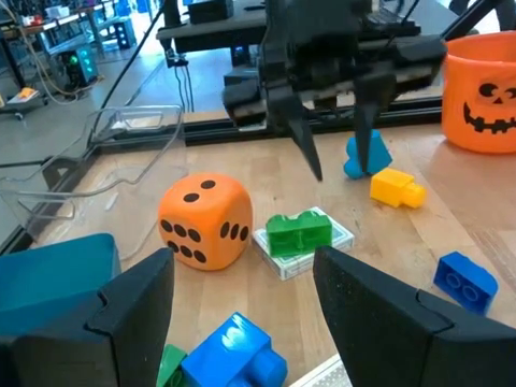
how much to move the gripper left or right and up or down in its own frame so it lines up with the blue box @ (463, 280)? right: 20.4 centimetres; down: 11.0 centimetres
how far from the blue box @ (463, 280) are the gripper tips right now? approximately 27.8 centimetres
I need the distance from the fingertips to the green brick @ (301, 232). approximately 25.2 centimetres
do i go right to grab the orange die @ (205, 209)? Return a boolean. false
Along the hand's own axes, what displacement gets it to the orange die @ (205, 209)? left: 1.5 centimetres; down: 7.4 centimetres; forward: 22.4 centimetres
